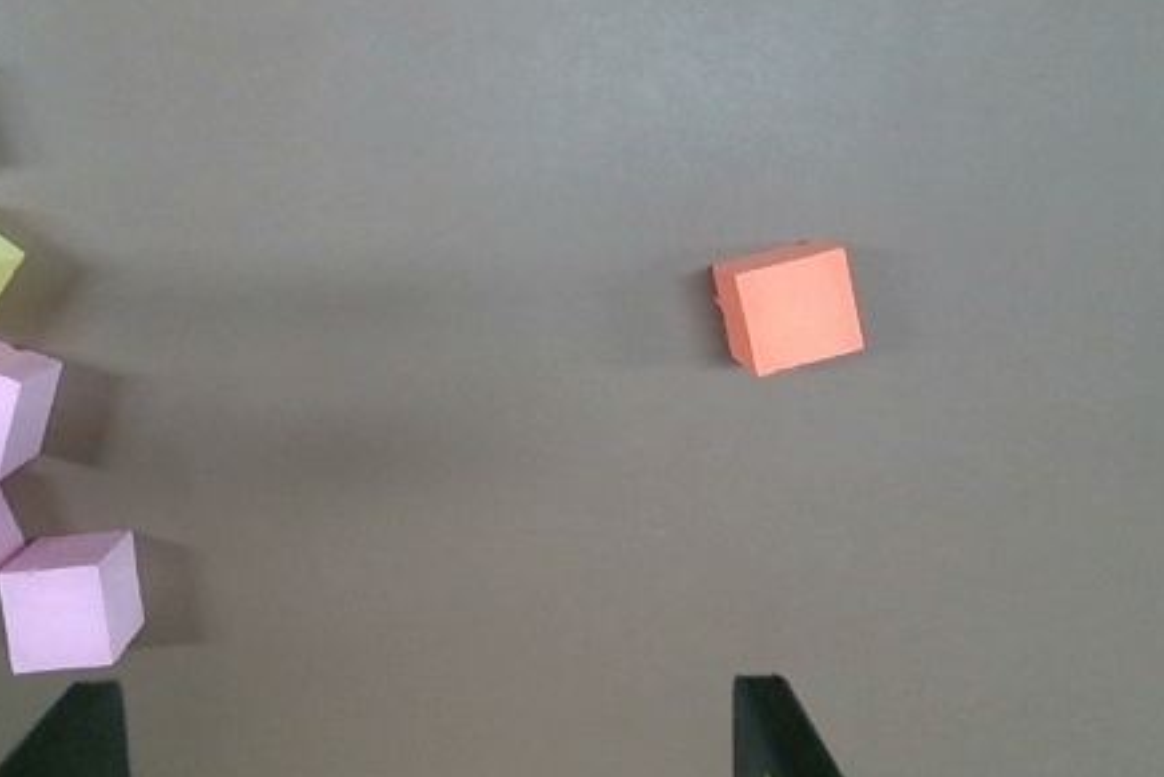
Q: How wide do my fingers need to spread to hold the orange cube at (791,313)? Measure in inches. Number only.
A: 2.9
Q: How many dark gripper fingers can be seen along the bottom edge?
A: Two
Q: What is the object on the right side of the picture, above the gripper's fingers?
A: An orange cube
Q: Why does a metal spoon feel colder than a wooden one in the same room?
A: Metal conducts heat away from your hand faster than wood does.
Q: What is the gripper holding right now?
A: Nothing
